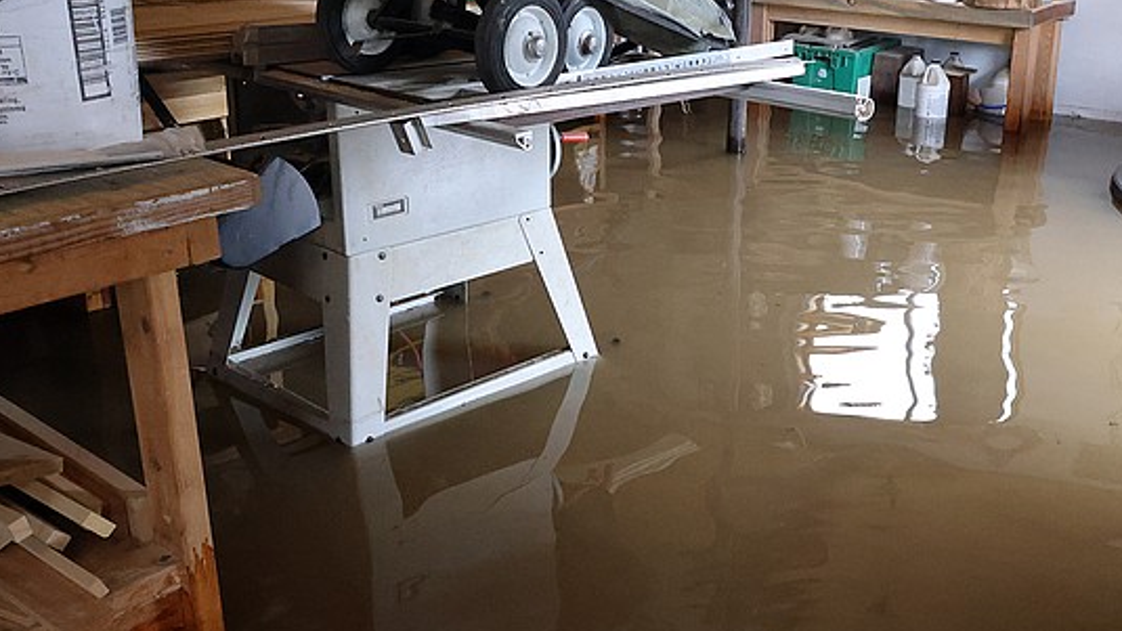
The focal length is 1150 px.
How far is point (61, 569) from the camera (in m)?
1.51
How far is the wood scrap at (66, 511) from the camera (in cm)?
162.0
